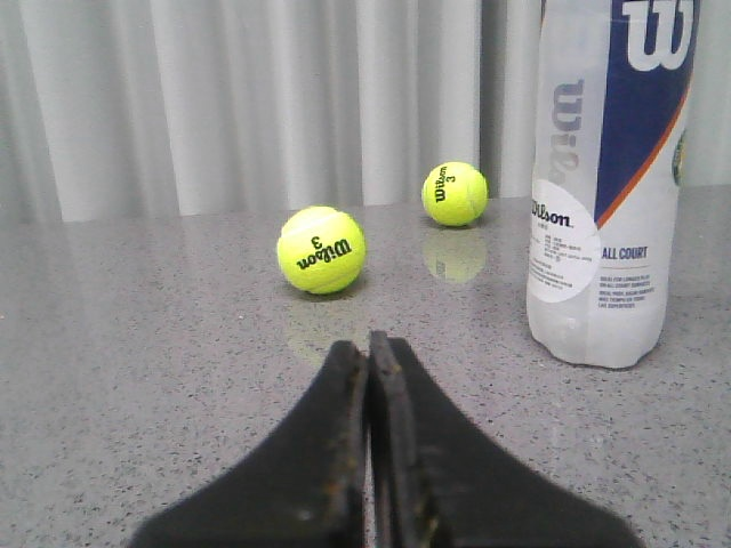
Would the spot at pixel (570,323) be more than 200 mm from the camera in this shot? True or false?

true

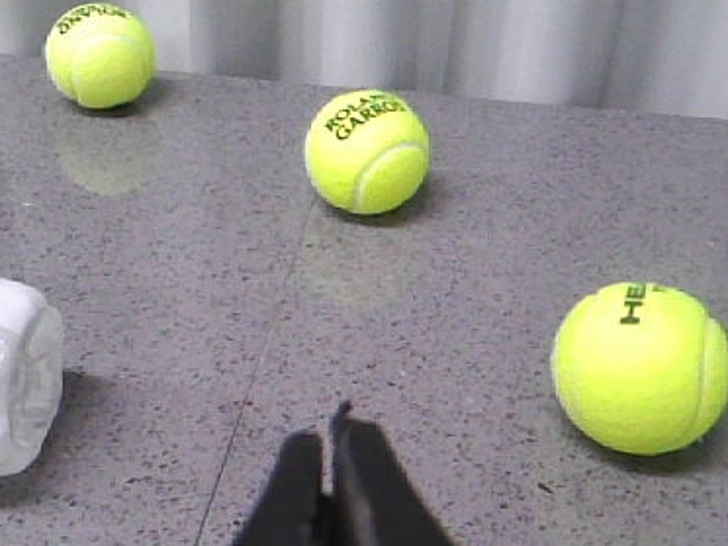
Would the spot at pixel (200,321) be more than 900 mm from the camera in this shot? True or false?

false

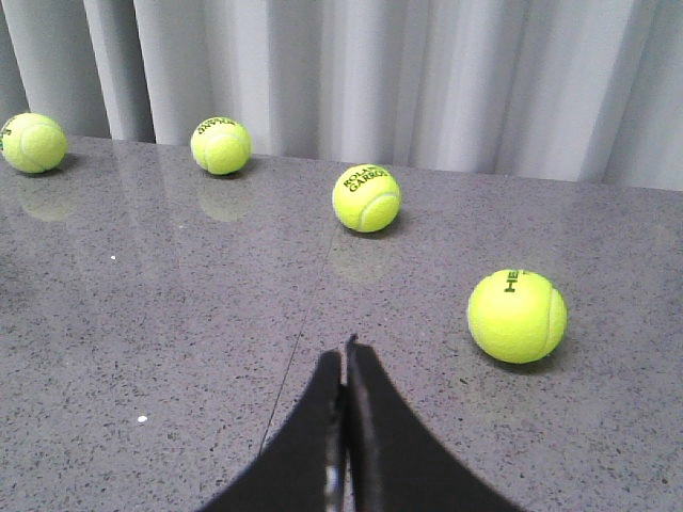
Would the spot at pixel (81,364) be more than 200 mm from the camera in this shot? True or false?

true

